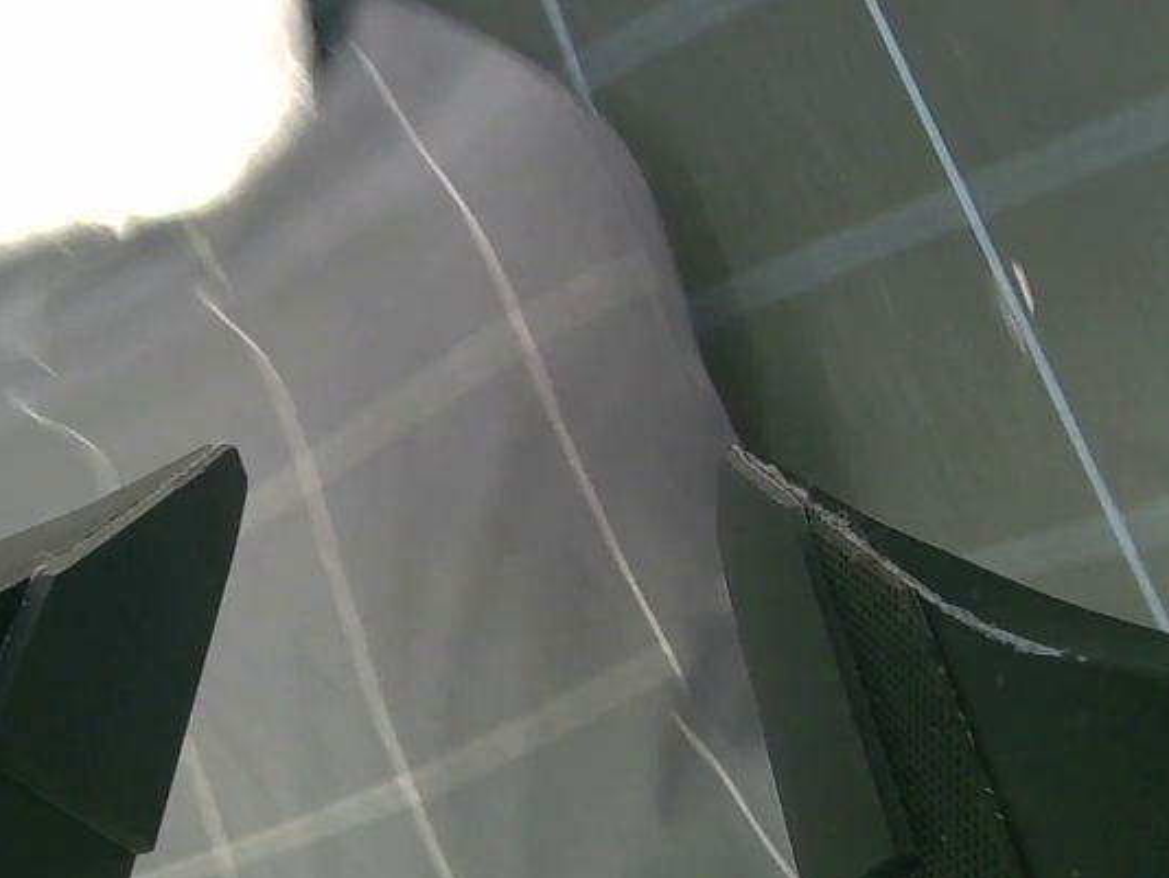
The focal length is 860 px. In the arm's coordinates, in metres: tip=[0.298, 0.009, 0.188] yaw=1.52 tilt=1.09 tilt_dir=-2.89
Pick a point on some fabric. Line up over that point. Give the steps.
Fabric: at (478, 684)
Going straight down, the gripper lands at: (650, 475)
Offset right in the image ≈ -0.046 m
Offset up in the image ≈ -0.057 m
Image right, in the arm's axes = (cos(yaw), sin(yaw)) = (cos(1.52), sin(1.52)) = (0.051, 0.999)
Image up, in the arm's axes = (-sin(yaw), cos(yaw)) = (-0.999, 0.051)
Move = offset right × image right + offset up × image up = -0.046 × (0.051, 0.999) + (-0.057) × (-0.999, 0.051) = (0.055, -0.049) m
Target = tip + move = (0.298, 0.009) + (0.055, -0.049) = (0.353, -0.040) m
Length of the move = √(0.055² + (-0.049)²) = 0.074 m
Lined up before moving (within 0.02 m)? 0.074 ≥ 0.02, so no
